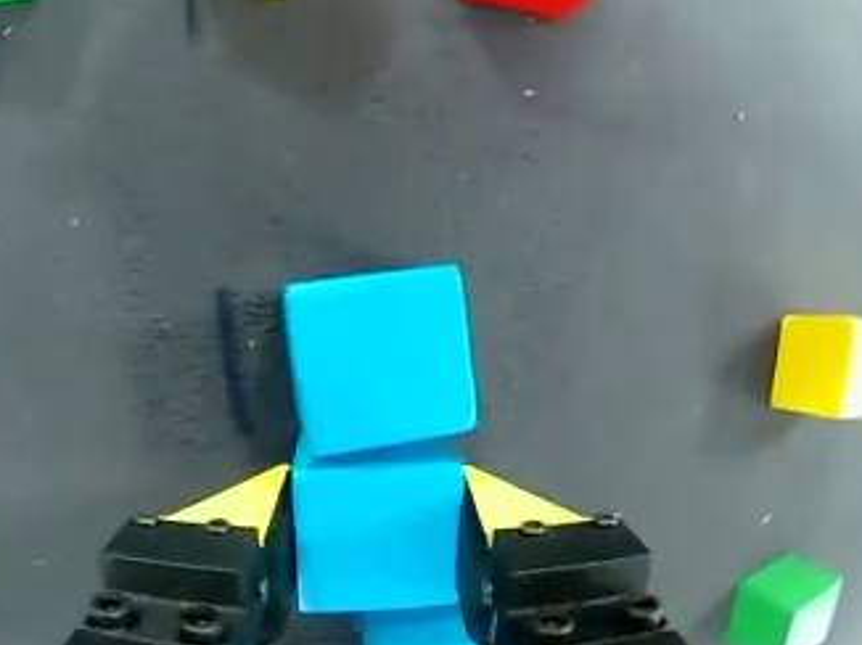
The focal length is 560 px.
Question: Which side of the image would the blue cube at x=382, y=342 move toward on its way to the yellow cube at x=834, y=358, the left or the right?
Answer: Right

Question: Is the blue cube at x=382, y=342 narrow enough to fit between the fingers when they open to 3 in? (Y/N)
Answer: Y

